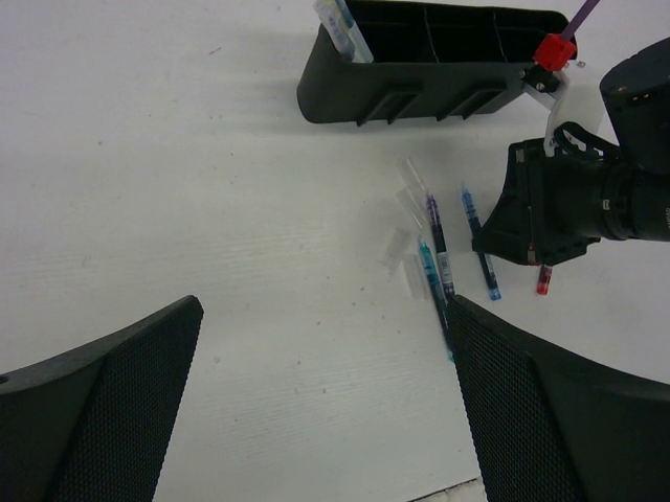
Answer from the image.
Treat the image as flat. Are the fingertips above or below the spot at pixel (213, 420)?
The fingertips appear above the spot at pixel (213, 420) in the image.

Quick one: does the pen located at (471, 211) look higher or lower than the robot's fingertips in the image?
In the image, the pen located at (471, 211) appears higher than the robot's fingertips.

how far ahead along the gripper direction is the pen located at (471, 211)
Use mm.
About 227mm along the axis.

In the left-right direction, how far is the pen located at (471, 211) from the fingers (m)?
About 0.14m to the right.

